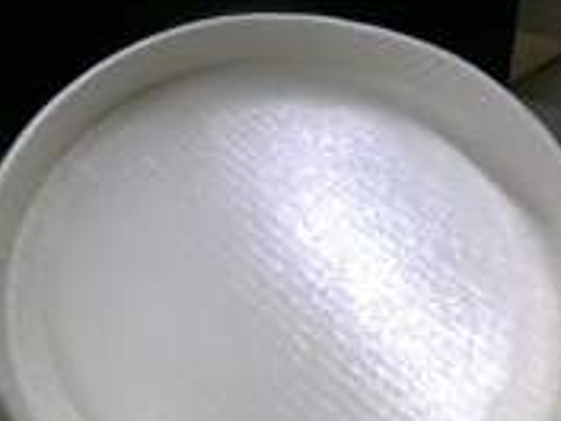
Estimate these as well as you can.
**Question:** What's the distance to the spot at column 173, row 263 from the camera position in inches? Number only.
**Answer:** 3.1

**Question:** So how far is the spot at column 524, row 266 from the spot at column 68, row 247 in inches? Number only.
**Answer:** 2.0

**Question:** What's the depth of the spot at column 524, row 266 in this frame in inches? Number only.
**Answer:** 3.1

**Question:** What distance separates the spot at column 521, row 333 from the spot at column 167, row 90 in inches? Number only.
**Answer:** 2.0

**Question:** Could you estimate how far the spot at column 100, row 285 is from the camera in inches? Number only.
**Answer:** 3.0

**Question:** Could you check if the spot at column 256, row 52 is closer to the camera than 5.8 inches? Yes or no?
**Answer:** Yes.

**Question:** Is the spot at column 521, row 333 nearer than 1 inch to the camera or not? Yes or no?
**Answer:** No.

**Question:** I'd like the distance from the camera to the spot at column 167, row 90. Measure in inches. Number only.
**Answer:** 3.5

